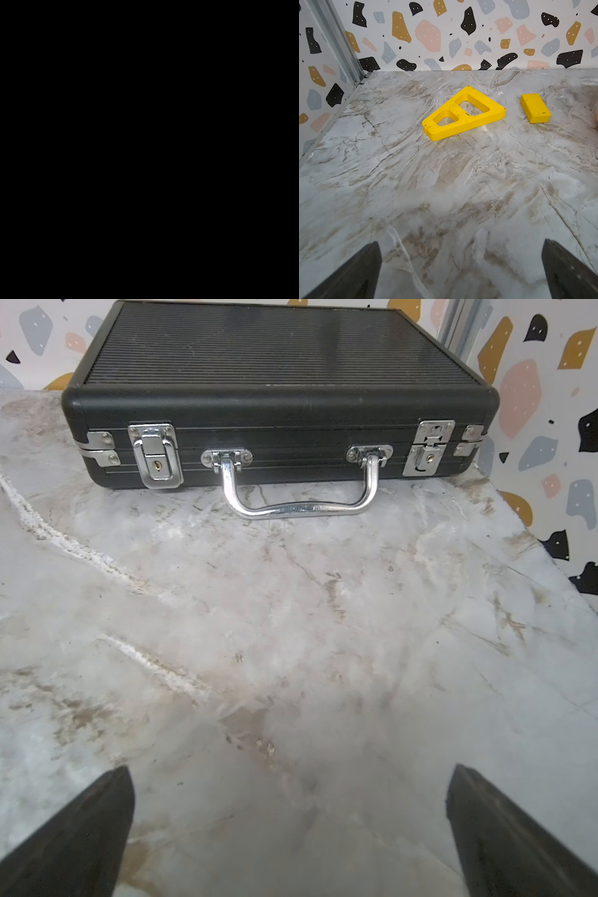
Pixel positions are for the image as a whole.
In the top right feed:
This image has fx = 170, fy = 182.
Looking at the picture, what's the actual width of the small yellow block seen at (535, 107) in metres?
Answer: 0.035
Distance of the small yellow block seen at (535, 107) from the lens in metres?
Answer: 0.270
